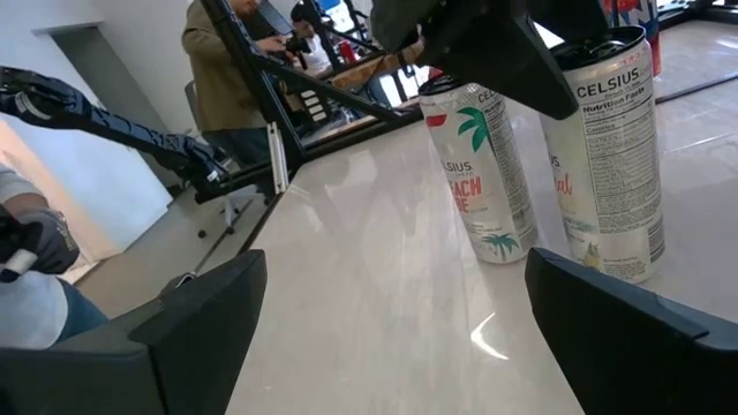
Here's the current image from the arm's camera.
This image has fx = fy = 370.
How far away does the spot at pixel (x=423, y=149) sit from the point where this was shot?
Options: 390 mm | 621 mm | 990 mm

621 mm

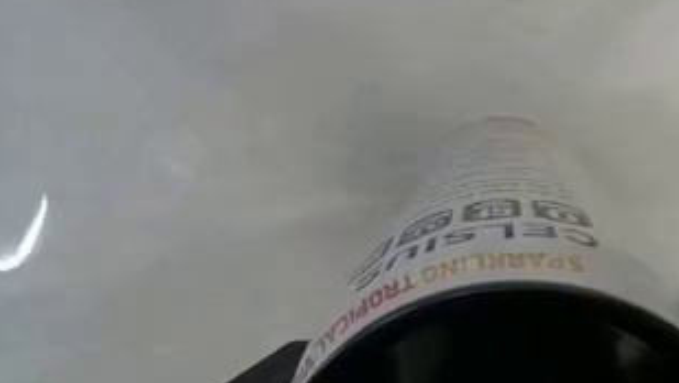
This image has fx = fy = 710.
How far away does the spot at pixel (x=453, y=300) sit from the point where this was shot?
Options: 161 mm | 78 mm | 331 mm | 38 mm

78 mm

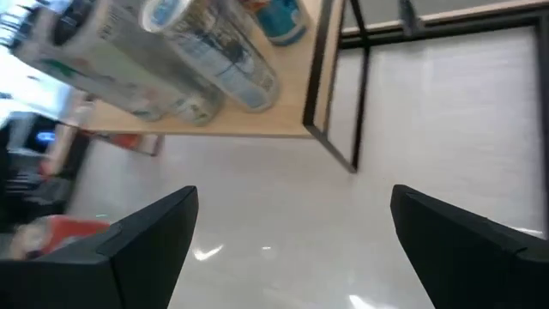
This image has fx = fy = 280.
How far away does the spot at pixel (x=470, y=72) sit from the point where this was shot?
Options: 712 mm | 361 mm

361 mm

